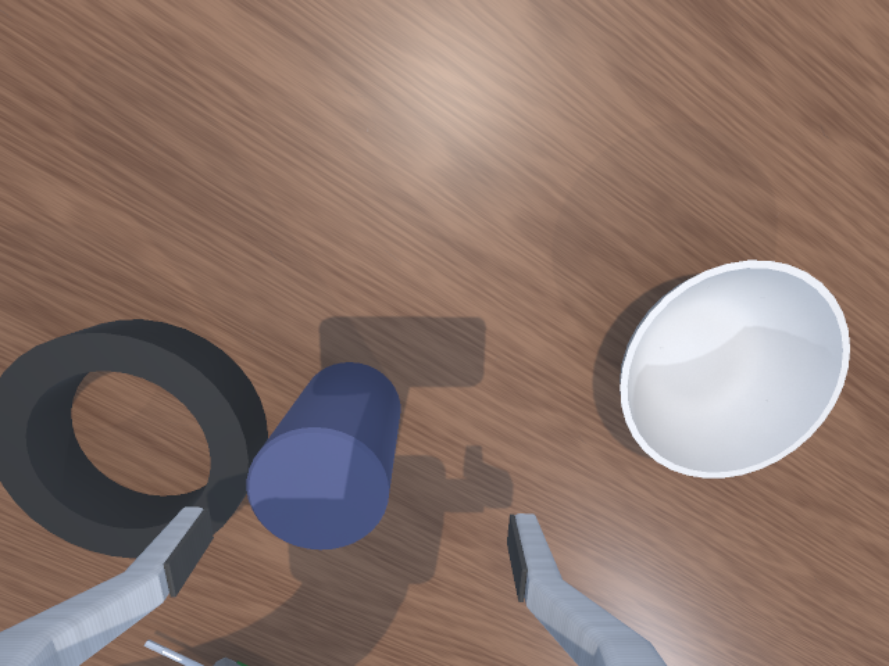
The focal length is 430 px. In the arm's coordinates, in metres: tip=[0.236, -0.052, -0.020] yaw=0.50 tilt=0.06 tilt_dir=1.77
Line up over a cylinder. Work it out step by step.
Cylinder: at (329, 459)
Going straight down, the gripper lands at: (372, 474)
Offset right in the picture ≈ -0.014 m
Offset up in the picture ≈ 0.005 m
Picture right, in the arm's axes = (cos(yaw), sin(yaw)) = (cos(0.50), sin(0.50)) = (0.878, 0.479)
Picture up, in the arm's axes = (-sin(yaw), cos(yaw)) = (-0.479, 0.878)
Move = offset right × picture right + offset up × picture up = -0.014 × (0.878, 0.479) + 0.005 × (-0.479, 0.878) = (-0.015, -0.002) m
Goal = tip + move = (0.236, -0.052) + (-0.015, -0.002) = (0.221, -0.054) m
Distance to move = √((-0.015)² + (-0.002)²) = 0.015 m
Lined up before the move (within 0.02 m)? 0.015 < 0.02, so yes
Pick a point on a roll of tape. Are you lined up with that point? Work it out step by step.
Roll of tape: at (65, 471)
Going straight down, the gripper lands at: (372, 474)
Offset right in the picture ≈ -0.148 m
Offset up in the picture ≈ -0.035 m
Picture right, in the arm's axes = (cos(yaw), sin(yaw)) = (cos(0.50), sin(0.50)) = (0.878, 0.479)
Picture up, in the arm's axes = (-sin(yaw), cos(yaw)) = (-0.479, 0.878)
Move = offset right × picture right + offset up × picture up = -0.148 × (0.878, 0.479) + (-0.035) × (-0.479, 0.878) = (-0.113, -0.102) m
Goal = tip + move = (0.236, -0.052) + (-0.113, -0.102) = (0.123, -0.154) m
Distance to move = √((-0.113)² + (-0.102)²) = 0.152 m
Lined up (within 0.02 m)? 0.152 ≥ 0.02, so no
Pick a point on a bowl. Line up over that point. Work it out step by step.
Bowl: at (734, 368)
Going straight down, the gripper lands at: (372, 474)
Offset right in the picture ≈ 0.165 m
Offset up in the picture ≈ 0.019 m
Picture right, in the arm's axes = (cos(yaw), sin(yaw)) = (cos(0.50), sin(0.50)) = (0.878, 0.479)
Picture up, in the arm's axes = (-sin(yaw), cos(yaw)) = (-0.479, 0.878)
Move = offset right × picture right + offset up × picture up = 0.165 × (0.878, 0.479) + 0.019 × (-0.479, 0.878) = (0.136, 0.096) m
Goal = tip + move = (0.236, -0.052) + (0.136, 0.096) = (0.372, 0.044) m
Distance to move = √(0.136² + 0.096²) = 0.166 m
Lined up before the move (within 0.02 m)? 0.166 ≥ 0.02, so no
